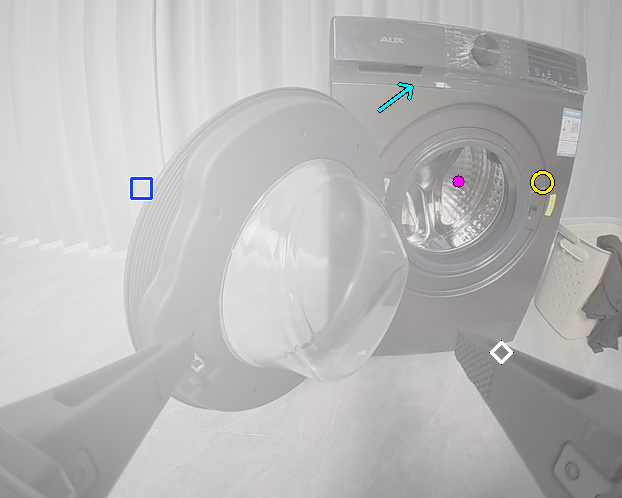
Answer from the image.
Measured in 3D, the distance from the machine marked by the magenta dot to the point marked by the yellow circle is 11.4 inches.
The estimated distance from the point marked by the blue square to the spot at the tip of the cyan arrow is 42.9 inches.
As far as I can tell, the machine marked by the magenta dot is 31.1 inches from the camera.
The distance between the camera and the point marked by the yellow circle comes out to 20.4 inches.
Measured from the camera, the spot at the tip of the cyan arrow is 17.3 inches away.
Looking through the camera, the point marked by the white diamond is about 3.2 inches away.
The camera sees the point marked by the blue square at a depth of 41.4 inches.
